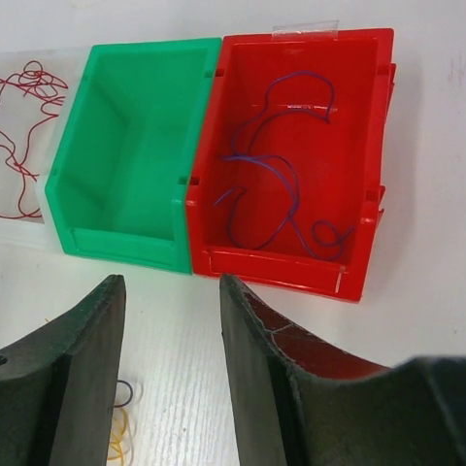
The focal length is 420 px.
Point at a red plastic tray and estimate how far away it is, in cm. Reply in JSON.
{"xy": [332, 150], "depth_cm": 34.3}
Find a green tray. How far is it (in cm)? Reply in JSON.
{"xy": [123, 162], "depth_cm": 41.0}
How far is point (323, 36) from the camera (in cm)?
29.4
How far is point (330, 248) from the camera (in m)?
0.319
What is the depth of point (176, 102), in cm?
39.4
